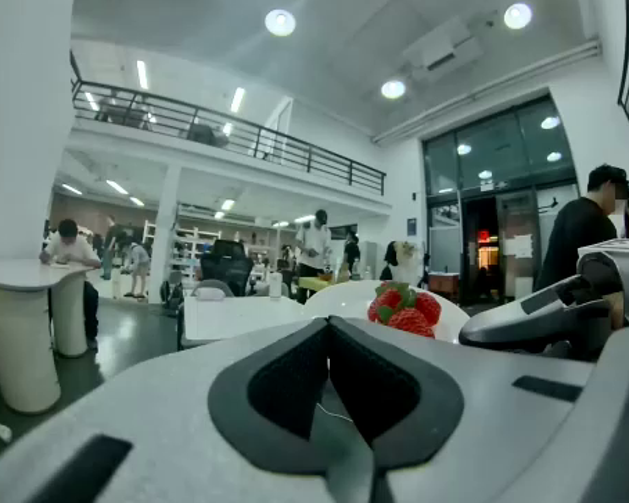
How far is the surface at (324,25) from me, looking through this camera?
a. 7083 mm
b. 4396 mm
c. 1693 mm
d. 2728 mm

d

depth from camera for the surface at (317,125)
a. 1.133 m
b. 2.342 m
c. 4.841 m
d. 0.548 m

c

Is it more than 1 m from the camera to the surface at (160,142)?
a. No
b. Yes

b

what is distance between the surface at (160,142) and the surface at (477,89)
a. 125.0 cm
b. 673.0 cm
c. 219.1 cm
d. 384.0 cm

b

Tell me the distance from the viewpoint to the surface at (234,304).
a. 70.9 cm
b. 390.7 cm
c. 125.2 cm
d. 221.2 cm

c

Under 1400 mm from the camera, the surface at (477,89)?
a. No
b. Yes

a

